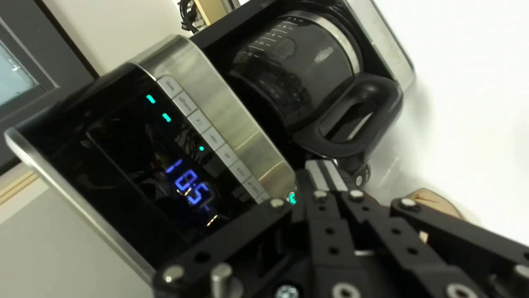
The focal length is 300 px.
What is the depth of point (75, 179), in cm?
18.4
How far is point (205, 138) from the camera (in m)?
0.227
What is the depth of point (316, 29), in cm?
31.7
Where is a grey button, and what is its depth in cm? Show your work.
Position in the image: (199, 121)
Edge pixels: (192, 112), (206, 129)
Span in the image = √((206 − 192)² + (129 − 112)²) = 22 px
Actual span ≈ 1.6 cm
Depth = focal length × actual span ÷ span in the image = 300 × 1.6 ÷ 22 = 21.8 cm
